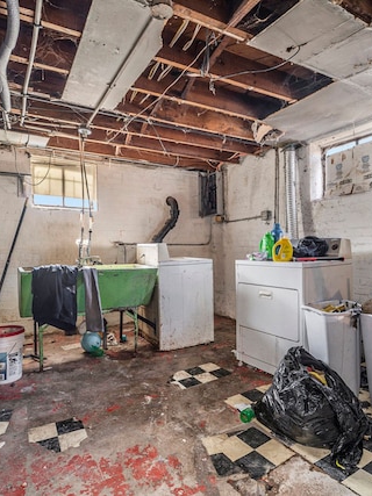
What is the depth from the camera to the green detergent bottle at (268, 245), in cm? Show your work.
Edge pixels: (271, 230), (265, 258)
Actual size across the view ≈ 26.6 cm
Size in pixels = √((271 - 265)² + (258 - 230)²) = 29 px
Focal length ≈ 300 px
Distance from the camera = focal length · actual size / size in pixels = 300 · 26.6 / 29 = 275.2 cm
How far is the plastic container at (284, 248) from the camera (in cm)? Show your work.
Edge pixels: (282, 236), (282, 261)
Actual size across the view ≈ 21.5 cm
Size in pixels = 261 - 236 = 25 px
Distance from the camera = focal length · actual size / size in pixels = 300 · 21.5 / 25 = 258.0 cm
